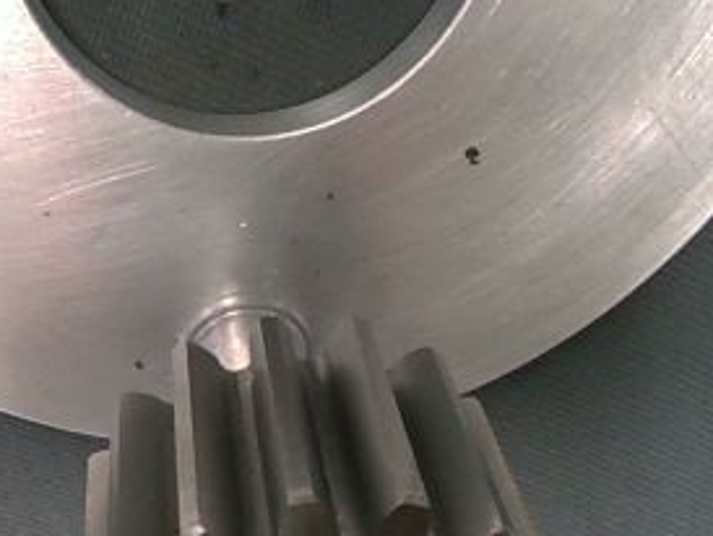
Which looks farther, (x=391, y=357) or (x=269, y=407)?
(x=391, y=357)

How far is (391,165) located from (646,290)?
0.045 metres

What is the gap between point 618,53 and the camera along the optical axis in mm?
120

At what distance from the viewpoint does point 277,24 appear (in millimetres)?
116

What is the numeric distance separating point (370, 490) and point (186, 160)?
2.06 inches

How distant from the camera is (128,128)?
0.371 ft

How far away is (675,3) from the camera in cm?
11.9

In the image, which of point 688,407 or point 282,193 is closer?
point 282,193

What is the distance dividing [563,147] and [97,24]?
2.17 inches

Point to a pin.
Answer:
(235,336)

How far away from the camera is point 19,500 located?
0.138 meters

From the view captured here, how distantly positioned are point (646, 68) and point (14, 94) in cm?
7.1

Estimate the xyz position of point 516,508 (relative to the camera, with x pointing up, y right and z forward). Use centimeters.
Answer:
(-2.0, 1.3, 8.7)

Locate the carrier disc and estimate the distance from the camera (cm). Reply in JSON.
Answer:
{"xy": [14, 193], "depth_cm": 11.3}

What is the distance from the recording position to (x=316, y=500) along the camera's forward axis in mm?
75

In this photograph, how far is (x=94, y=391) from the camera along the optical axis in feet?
0.416

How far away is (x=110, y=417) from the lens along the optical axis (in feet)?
0.422

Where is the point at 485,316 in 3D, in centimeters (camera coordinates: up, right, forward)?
(-0.6, 1.6, 13.2)

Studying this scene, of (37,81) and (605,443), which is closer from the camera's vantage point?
(37,81)
